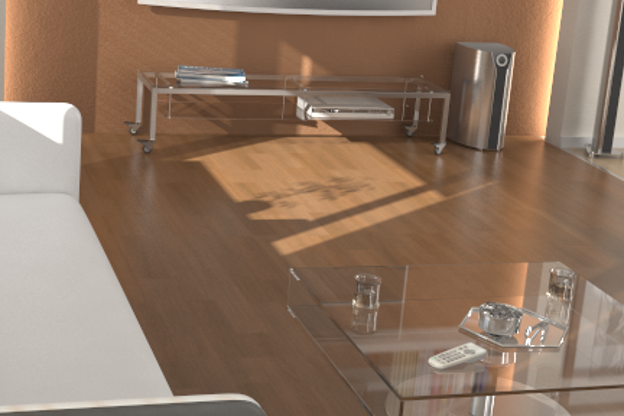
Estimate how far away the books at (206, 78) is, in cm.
637.4
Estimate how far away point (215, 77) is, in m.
6.369
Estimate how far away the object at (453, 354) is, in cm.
321.4
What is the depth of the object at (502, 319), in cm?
341.7
